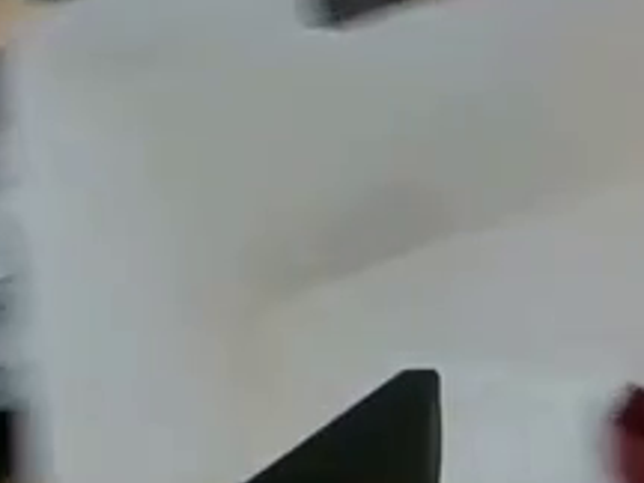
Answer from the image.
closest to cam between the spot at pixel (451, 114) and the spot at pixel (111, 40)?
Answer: the spot at pixel (111, 40)
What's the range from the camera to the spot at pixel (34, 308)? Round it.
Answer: 30 cm
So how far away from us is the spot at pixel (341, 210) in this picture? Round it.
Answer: 49 cm
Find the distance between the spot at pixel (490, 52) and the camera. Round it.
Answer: 43 cm
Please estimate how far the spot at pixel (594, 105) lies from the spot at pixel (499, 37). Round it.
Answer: 8 cm
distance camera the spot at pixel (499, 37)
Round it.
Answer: 42 cm
